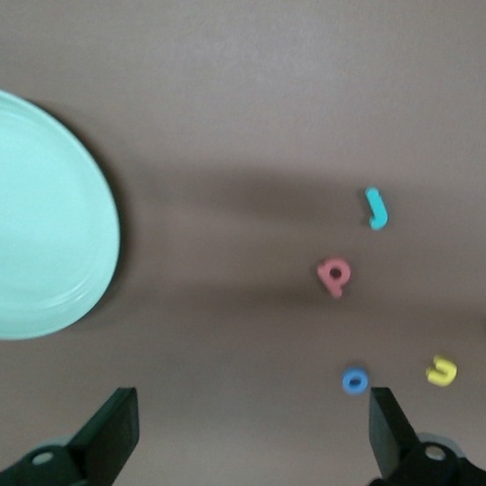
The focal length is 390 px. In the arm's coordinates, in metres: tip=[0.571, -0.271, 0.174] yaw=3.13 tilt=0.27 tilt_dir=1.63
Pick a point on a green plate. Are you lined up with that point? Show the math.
Green plate: at (24, 213)
Going straight down, the gripper lands at: (262, 248)
Gap right in the picture ~ -0.187 m
Gap up in the picture ~ 0.038 m
Picture right, in the arm's axes = (cos(yaw), sin(yaw)) = (cos(3.13), sin(3.13)) = (-1.000, 0.012)
Picture up, in the arm's axes = (-sin(yaw), cos(yaw)) = (-0.012, -1.000)
Move = gap right * picture right + gap up * picture up = -0.187 * (-1.000, 0.012) + 0.038 * (-0.012, -1.000) = (0.187, -0.040) m
Target = tip + move = (0.571, -0.271) + (0.187, -0.040) = (0.758, -0.311) m
Distance to move = sqrt(0.187**2 + (-0.040)**2) = 0.191 m
Lined up (within 0.02 m)? 0.191 >= 0.02, so no
